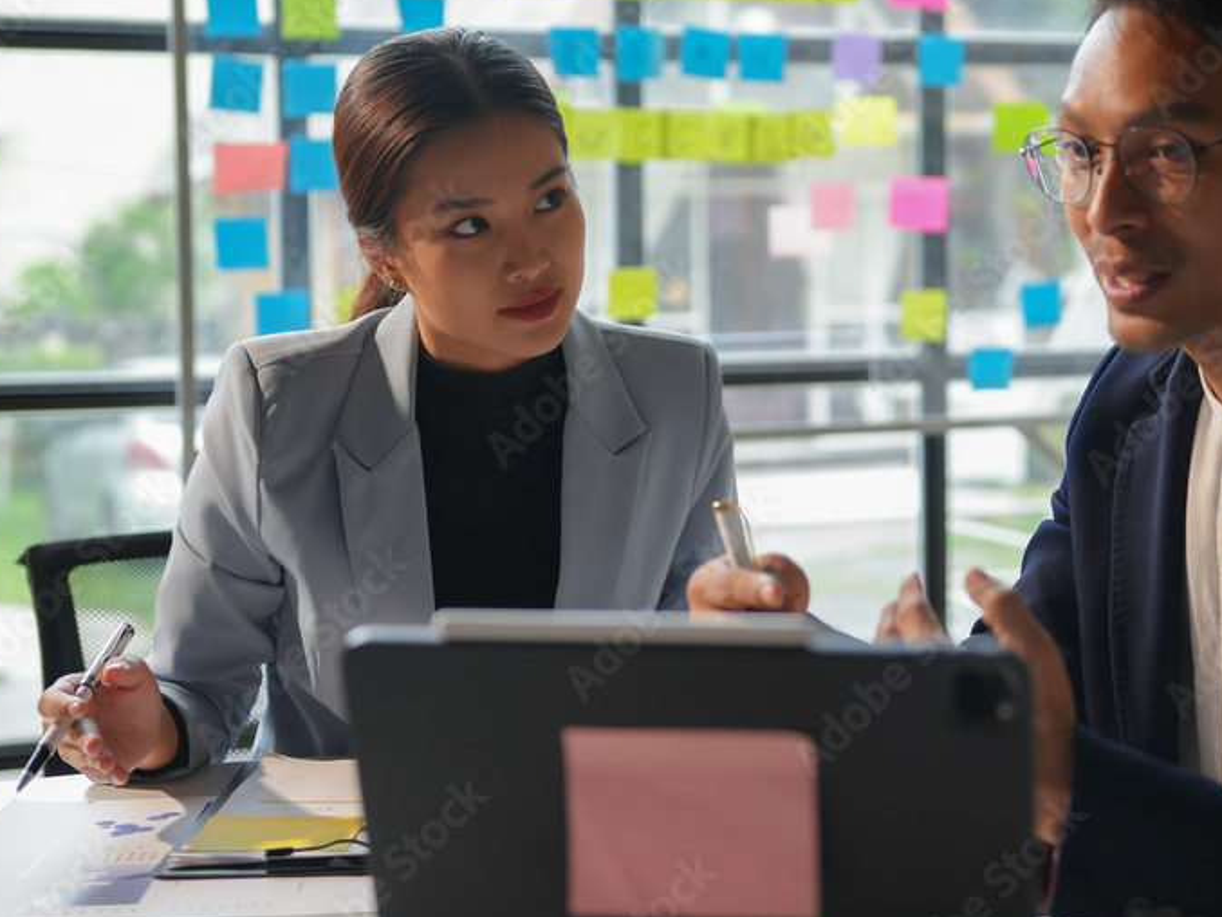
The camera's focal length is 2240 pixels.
Would the woman seen at (425, 435) go between two walls 0.3 m apart?
a) Yes
b) No

b)

Who's farther from the camera here, the woman seen at (425, 435) or the pen seen at (80, 695)?
a) the pen
b) the woman

b)

I need to know which is nearer the camera, the eyeglasses seen at (1136, 159) or the gray blazer seen at (363, 511).
a) the gray blazer
b) the eyeglasses

b)

